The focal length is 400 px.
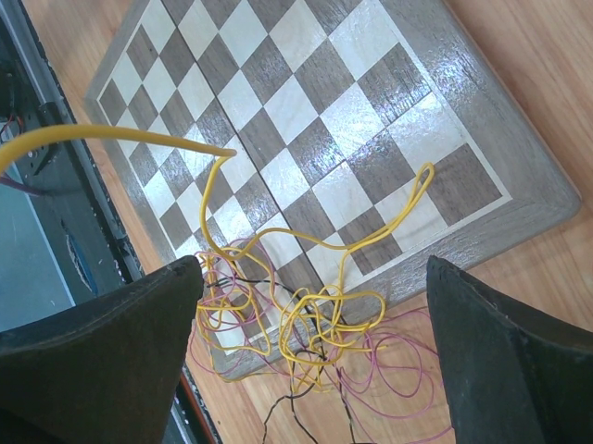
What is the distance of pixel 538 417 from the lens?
6.4 cm

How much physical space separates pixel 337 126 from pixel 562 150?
11.5 cm

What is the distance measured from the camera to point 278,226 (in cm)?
26.3

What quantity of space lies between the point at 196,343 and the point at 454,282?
12.76 inches

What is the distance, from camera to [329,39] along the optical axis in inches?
8.56

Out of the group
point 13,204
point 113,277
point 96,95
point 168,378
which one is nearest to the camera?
point 168,378

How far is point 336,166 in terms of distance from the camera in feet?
0.751

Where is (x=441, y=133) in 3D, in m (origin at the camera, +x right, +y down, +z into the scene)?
(0.072, -0.044, 0.190)

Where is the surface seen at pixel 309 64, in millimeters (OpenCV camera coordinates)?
(8, -91, 228)

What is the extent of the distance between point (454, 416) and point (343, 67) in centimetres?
17.7

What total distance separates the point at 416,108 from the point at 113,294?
159mm

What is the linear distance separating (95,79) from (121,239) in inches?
6.64

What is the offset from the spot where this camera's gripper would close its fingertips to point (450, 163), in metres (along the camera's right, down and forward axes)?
(0.071, -0.046, 0.041)

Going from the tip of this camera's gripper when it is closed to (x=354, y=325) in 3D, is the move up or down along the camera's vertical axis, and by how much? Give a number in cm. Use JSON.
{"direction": "down", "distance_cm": 4.6}

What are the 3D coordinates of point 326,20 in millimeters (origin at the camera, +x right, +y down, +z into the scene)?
(17, -111, 216)

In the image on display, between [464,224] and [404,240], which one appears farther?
[404,240]

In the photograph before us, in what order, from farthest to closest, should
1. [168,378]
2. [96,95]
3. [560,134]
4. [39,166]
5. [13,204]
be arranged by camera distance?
[13,204]
[39,166]
[96,95]
[560,134]
[168,378]

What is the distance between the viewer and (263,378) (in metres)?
0.339

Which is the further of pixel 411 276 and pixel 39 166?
pixel 39 166

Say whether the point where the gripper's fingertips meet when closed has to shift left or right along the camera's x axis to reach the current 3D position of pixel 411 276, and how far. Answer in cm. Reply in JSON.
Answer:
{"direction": "right", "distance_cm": 5.8}

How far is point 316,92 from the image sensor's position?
229mm

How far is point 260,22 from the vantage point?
0.797ft

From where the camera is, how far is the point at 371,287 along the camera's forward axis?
229mm

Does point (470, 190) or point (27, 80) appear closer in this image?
point (470, 190)

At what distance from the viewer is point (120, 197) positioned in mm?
417

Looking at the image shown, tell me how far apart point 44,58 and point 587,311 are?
1.799 ft

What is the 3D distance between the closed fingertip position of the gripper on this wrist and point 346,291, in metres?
0.098
